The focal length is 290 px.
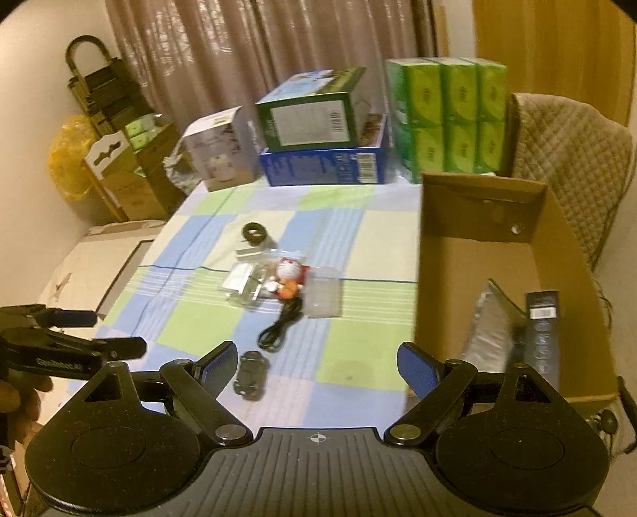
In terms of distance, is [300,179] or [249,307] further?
[300,179]

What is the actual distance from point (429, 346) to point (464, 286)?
11.8 centimetres

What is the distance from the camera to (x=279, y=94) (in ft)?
1.798

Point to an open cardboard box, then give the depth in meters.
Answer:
[438, 278], 0.430 meters

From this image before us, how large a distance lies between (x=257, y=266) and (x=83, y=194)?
149.1 centimetres

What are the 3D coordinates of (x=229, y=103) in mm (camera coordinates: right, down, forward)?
(-530, -1037, 1515)

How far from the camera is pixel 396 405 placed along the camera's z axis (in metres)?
0.322

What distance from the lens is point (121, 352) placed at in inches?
7.26

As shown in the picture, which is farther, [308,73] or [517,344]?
[308,73]

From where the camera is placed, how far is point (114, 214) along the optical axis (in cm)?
132.0

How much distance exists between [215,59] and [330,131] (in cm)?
133.5

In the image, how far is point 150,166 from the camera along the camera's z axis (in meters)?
1.140

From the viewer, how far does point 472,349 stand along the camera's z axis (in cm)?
30.0

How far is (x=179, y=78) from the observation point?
1.391m

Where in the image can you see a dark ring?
(254, 234)

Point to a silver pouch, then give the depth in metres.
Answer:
(487,327), 0.312 metres

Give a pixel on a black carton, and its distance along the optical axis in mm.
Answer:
(543, 334), 243 mm

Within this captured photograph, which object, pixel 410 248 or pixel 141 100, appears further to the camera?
pixel 141 100

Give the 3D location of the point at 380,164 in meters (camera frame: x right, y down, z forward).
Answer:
(0.131, -0.232, 0.579)

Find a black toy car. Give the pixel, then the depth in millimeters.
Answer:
(250, 376), 367 millimeters

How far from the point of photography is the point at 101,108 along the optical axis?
4.134 ft

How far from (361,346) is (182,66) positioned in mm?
1855

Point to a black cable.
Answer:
[278, 327]
